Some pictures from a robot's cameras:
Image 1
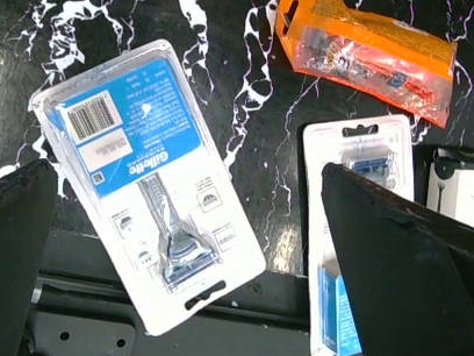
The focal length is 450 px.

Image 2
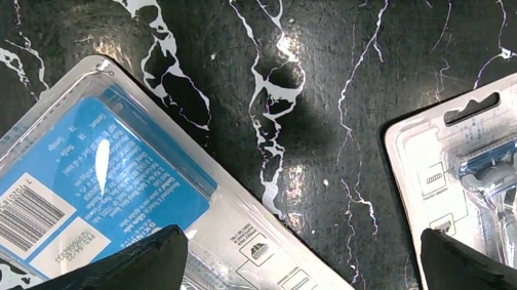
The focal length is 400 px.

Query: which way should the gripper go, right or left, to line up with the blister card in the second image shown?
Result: left
